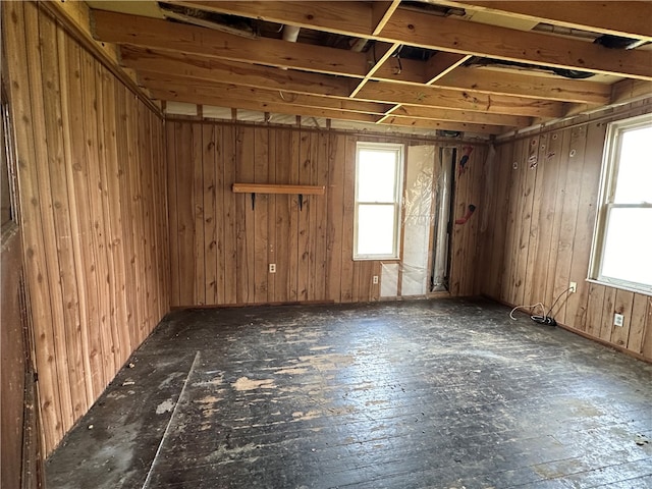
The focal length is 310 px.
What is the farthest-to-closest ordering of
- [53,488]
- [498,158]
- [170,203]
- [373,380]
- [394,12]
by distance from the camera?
[498,158], [170,203], [373,380], [394,12], [53,488]

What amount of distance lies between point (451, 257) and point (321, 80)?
10.2 ft

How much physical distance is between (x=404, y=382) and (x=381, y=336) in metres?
0.84

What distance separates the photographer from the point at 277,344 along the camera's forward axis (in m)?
2.91

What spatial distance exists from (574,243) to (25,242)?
454cm

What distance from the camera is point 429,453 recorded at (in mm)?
1656

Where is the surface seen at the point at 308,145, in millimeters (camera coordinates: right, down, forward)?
(-230, -1279, 3947)

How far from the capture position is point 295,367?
2518mm

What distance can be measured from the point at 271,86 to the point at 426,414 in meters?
2.84

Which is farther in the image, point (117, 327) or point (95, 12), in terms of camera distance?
point (117, 327)

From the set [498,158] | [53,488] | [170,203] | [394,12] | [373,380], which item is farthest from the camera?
[498,158]

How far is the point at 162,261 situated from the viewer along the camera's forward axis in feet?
11.4

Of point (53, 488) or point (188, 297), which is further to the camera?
point (188, 297)

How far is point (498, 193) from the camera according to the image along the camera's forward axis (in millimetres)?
4434

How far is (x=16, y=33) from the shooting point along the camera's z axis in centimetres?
134

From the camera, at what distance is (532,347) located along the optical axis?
2.97 m

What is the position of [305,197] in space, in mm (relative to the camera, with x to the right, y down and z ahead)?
(-273, -620, 4012)

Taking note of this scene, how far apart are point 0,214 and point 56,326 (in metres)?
0.95

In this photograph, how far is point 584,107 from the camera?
10.4ft

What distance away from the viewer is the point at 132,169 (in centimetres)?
267

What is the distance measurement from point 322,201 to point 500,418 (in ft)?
9.67

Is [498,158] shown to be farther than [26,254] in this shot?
Yes

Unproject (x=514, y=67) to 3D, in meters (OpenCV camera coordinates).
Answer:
(1.59, -1.49, 2.58)
